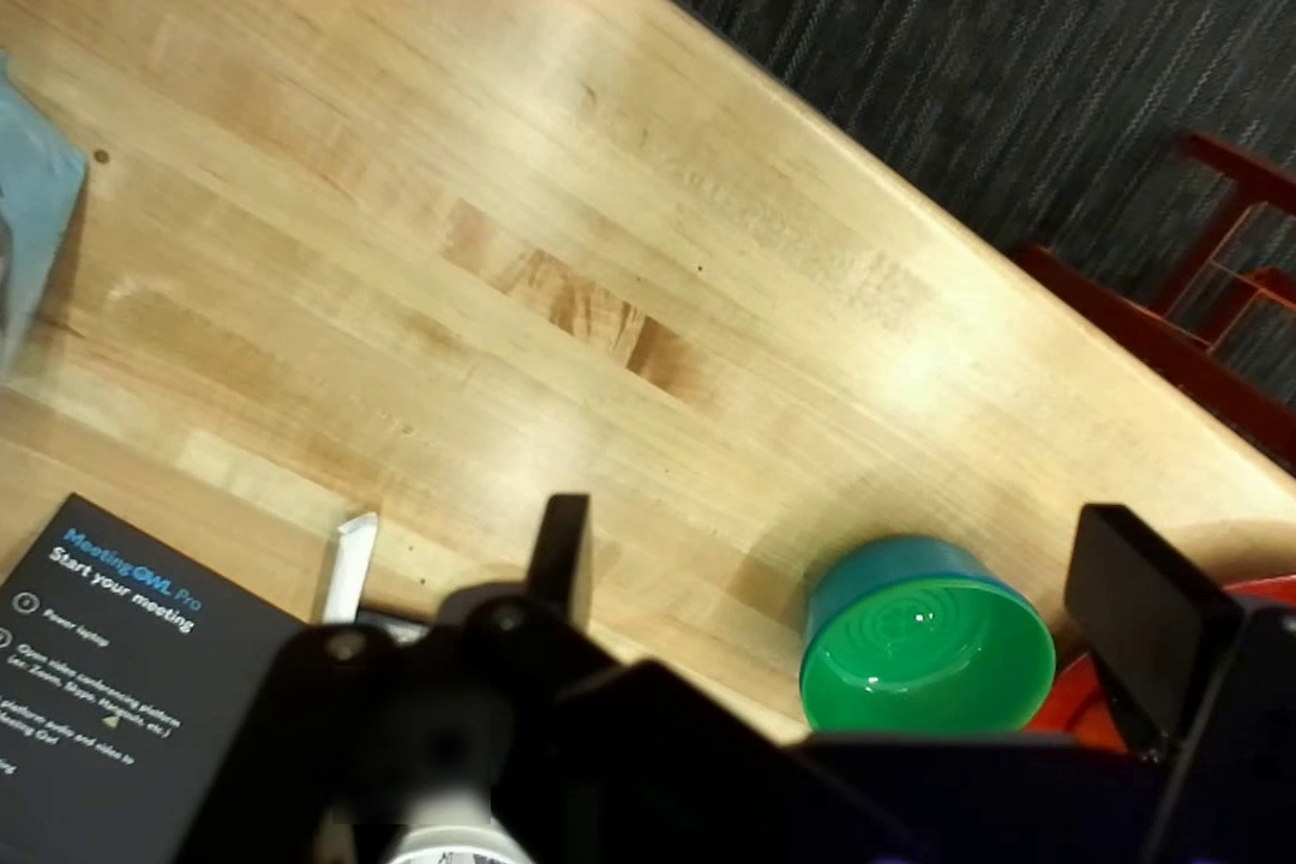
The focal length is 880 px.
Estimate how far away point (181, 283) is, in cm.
36.8
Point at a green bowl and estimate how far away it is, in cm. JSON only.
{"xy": [925, 661], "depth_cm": 46.7}
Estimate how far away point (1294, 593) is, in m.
0.439
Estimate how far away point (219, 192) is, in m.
0.352
